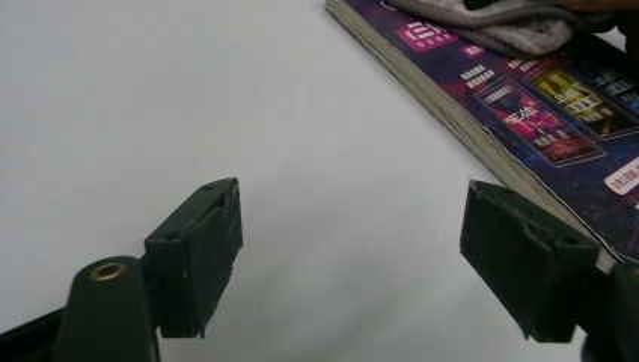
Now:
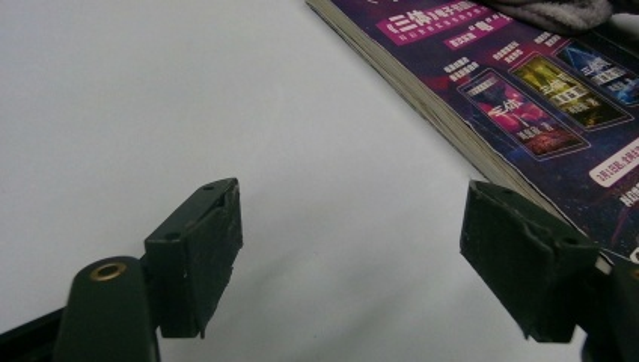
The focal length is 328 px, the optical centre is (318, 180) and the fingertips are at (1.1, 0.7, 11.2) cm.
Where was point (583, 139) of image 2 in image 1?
[598, 147]
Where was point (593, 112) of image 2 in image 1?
[607, 121]
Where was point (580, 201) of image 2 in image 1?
[597, 207]
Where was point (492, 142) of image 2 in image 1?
[509, 148]
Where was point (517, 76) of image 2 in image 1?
[532, 84]
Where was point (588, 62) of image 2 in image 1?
[601, 73]
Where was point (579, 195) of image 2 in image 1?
[595, 202]
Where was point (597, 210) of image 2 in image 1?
[613, 216]
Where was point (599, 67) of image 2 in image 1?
[612, 77]
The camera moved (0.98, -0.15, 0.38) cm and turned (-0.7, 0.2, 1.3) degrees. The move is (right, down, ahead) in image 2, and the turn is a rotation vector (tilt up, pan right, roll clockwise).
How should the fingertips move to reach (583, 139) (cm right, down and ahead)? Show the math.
Match in image 1: (598, 147)
Lens distortion: small
Without the rotation = (598, 147) rotated by (0.7, -0.2, -1.3) degrees = (596, 137)
Disparity in x = 596 - 583 = 13 px
Pixels from centre = 596 - 318 = 278 px
Depth = (focal length * move right - pixels from centre * move ahead) / disparity = (328 * 0.98 - 278 * 0.38) / 13 = (321.44 - 105.64) / 13 = 215.8 / 13 = 16.6 cm
Right of the camera ≈ 13.7 cm
Down from the camera ≈ -2.1 cm
From the fingertips = (right, down, depth) - fingertips = (13.7, -2.1, 16.6) - (1.1, 0.7, 11.2) = (12.6, -2.8, 5.4) cm
Is that point where the fingertips would close? no
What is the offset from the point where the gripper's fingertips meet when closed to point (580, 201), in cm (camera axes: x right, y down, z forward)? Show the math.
Match in image 1: (597, 207)
Lens distortion: small
Without the rotation = (597, 207) rotated by (0.7, -0.2, -1.3) degrees = (595, 197)
Disparity in x = 595 - 580 = 15 px
Pixels from centre = 595 - 318 = 277 px
Depth = (focal length * move right - pixels from centre * move ahead) / disparity = (328 * 0.98 - 277 * 0.38) / 15 = (321.44 - 105.26) / 15 = 216.18 / 15 = 14.4 cm
Right of the camera ≈ 11.7 cm
Down from the camera ≈ 0.9 cm
From the fingertips = (right, down, depth) - fingertips = (11.7, 0.9, 14.4) - (1.1, 0.7, 11.2) = (10.6, 0.2, 3.2) cm
Is that point where the fingertips would close? no
